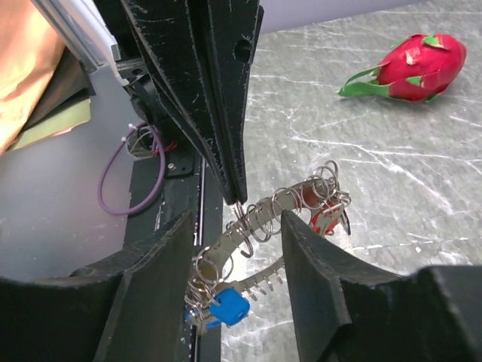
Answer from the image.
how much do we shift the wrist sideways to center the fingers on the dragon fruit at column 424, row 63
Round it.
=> Looks like 26 cm to the right.
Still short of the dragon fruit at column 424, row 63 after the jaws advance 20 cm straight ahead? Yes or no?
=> Yes
